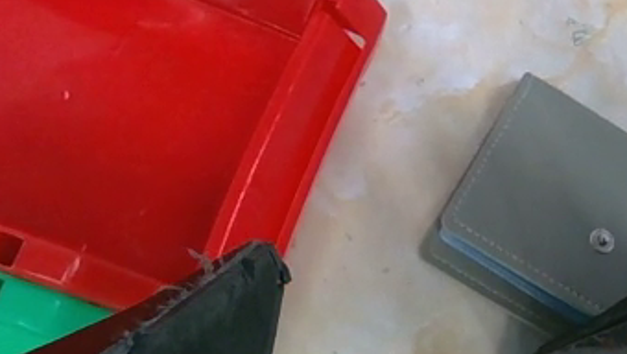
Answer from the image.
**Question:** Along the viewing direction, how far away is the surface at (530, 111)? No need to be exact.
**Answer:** 27 cm.

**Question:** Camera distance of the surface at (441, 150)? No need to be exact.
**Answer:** 29 cm.

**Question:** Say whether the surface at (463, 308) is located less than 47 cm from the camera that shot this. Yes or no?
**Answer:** Yes.

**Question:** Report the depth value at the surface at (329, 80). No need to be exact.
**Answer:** 26 cm.

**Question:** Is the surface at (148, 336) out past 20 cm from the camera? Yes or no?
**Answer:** No.

